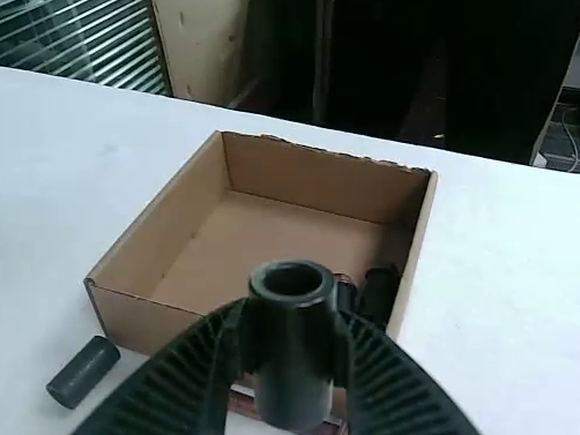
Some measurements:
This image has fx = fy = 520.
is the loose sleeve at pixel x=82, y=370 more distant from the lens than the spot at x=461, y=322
Nope
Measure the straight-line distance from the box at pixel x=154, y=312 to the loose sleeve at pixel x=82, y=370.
Just about 4.6 centimetres.
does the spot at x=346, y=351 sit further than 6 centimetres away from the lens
Yep
